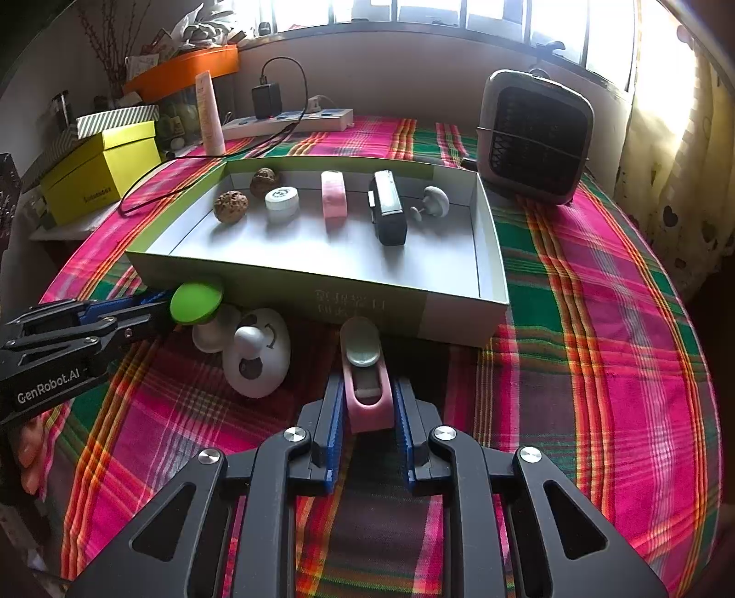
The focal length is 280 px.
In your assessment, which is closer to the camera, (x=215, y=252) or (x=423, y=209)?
(x=215, y=252)

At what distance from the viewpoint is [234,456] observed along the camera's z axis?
7.1 cm

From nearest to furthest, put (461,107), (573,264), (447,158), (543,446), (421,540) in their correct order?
(421,540), (543,446), (573,264), (447,158), (461,107)

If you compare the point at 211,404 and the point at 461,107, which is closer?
the point at 211,404

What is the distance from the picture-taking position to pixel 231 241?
0.20m

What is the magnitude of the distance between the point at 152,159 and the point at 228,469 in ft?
1.90

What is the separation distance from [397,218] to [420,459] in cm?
14.3

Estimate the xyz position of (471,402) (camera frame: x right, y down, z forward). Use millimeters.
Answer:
(51, 44, 123)

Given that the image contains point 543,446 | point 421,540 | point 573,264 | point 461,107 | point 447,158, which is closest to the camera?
point 421,540

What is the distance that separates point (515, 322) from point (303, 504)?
14.6 cm

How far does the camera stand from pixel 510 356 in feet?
0.45

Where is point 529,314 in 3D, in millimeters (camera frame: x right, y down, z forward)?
(101, 3, 154)

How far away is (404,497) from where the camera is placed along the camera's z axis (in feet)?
0.32

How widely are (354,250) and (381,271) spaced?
2.8cm

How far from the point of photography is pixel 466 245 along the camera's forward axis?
0.19 m

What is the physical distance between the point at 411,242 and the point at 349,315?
83mm

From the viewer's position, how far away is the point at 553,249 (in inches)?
7.72

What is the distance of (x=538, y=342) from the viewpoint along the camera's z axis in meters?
0.14

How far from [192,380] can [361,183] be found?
20.1 cm

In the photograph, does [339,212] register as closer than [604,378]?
No

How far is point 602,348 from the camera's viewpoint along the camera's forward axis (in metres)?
0.14

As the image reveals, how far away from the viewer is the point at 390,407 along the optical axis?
104 mm

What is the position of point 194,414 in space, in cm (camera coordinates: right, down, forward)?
(-8.7, 5.4, 11.8)
